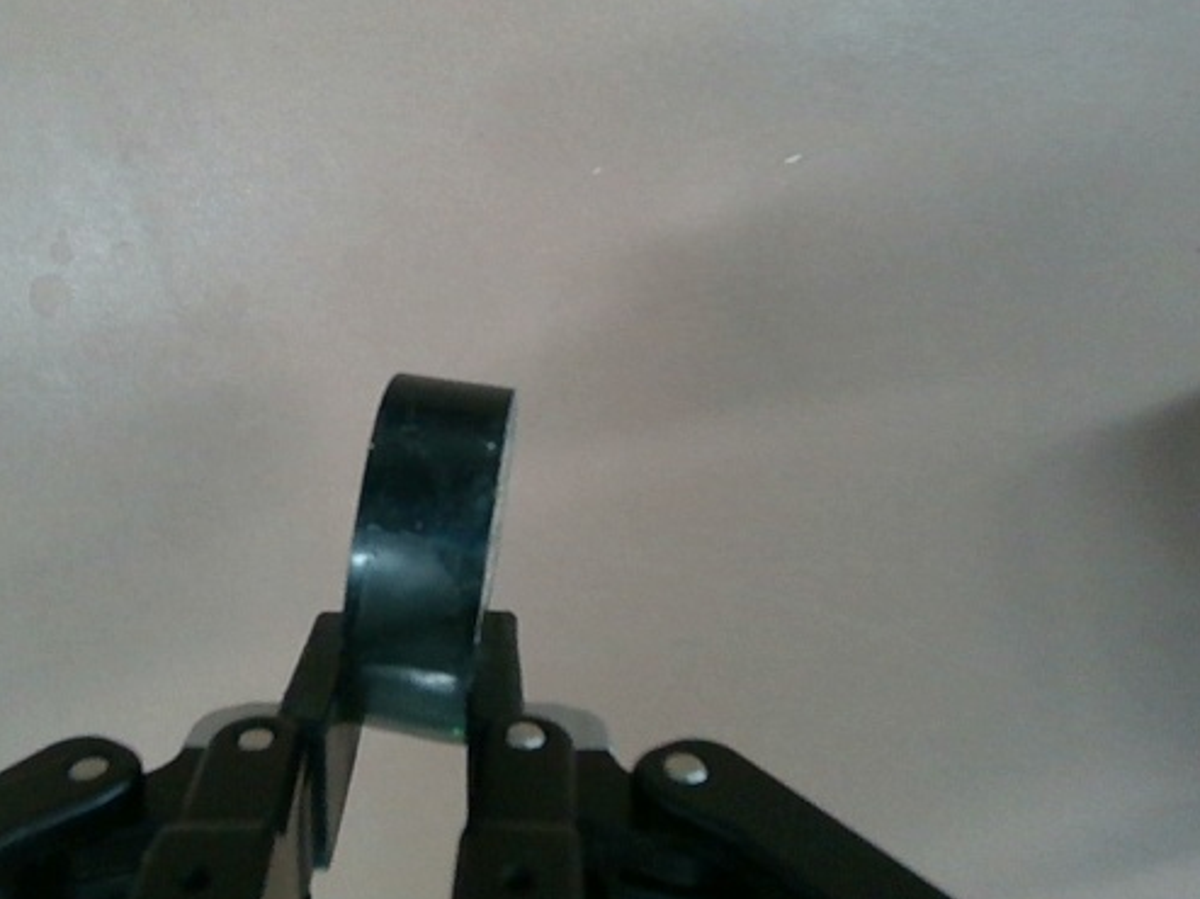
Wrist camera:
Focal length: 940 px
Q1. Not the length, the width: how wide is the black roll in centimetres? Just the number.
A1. 2.0

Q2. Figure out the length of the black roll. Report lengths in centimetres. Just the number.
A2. 5.2

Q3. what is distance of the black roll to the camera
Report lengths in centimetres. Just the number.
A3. 13.1

